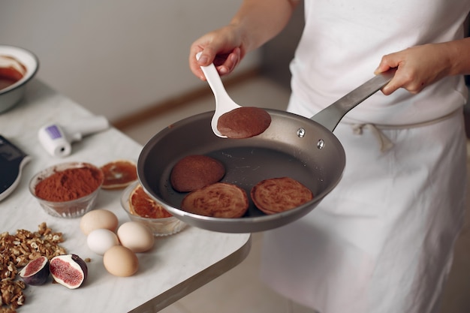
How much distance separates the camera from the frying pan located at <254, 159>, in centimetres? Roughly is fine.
It's about 125 cm away.

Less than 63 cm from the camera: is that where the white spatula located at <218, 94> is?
nope

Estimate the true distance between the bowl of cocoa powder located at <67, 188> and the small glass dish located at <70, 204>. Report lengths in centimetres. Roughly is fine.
I'd say 4 cm.

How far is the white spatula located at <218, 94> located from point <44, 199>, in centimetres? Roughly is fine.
Straight line: 31 cm.

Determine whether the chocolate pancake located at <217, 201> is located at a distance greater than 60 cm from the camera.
yep

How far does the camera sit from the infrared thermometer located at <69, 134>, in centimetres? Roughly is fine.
The depth is 147 cm.

